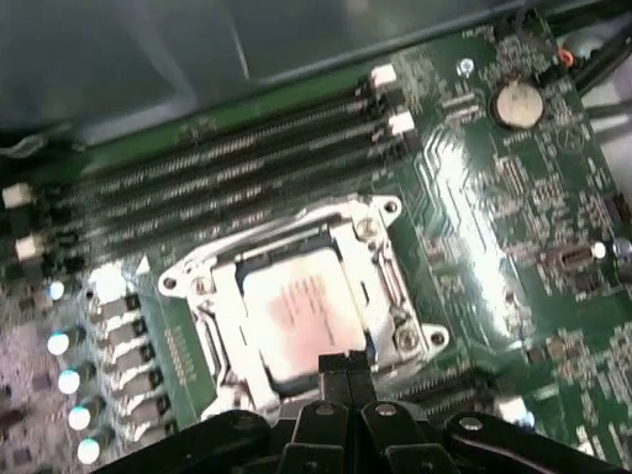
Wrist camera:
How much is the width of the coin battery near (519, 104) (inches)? 0.8
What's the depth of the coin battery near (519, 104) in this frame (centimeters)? 20.5
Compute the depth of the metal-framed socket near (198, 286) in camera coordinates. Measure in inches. 7.6
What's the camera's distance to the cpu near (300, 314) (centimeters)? 18.9
